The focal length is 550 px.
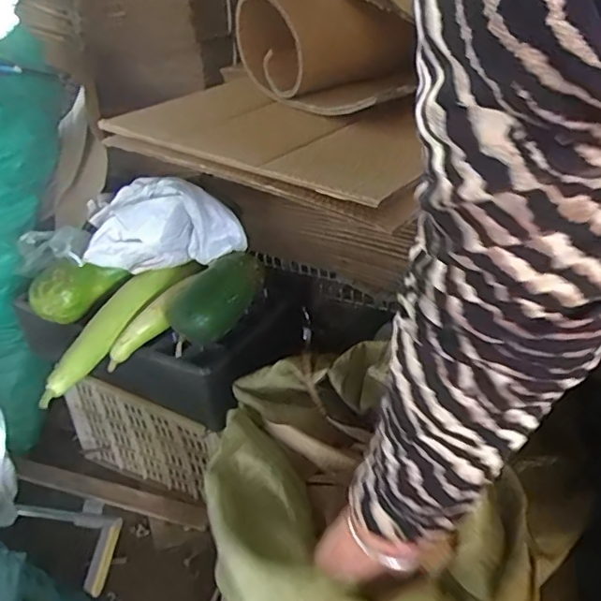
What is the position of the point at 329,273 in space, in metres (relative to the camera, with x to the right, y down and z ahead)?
(0.056, -0.050, 1.040)

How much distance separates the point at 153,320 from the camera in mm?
930

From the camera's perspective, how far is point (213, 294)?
896mm

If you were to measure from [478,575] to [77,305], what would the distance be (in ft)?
2.55

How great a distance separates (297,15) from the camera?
645mm

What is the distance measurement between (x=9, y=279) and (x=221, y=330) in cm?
56.1

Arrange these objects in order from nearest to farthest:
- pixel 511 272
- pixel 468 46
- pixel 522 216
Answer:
1. pixel 468 46
2. pixel 522 216
3. pixel 511 272

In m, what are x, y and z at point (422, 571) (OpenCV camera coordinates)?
(0.101, 0.223, 0.454)

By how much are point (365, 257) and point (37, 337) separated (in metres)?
0.68

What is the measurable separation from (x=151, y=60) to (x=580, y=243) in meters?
1.13

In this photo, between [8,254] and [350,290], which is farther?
[8,254]

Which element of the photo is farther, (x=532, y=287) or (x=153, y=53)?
(x=153, y=53)

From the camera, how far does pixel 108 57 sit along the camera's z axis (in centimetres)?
102.0

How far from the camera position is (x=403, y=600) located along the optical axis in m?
0.44

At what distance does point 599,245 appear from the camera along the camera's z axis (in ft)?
0.73

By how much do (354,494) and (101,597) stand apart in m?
0.69

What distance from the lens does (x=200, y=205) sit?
95.0 centimetres

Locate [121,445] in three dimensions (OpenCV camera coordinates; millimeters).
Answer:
(-370, 299, 1138)

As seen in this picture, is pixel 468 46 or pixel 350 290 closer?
pixel 468 46

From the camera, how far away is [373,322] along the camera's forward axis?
5.297 ft

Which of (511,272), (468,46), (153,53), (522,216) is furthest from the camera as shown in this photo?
(153,53)

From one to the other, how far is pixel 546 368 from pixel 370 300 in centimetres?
70.1

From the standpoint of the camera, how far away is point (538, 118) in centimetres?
17.1
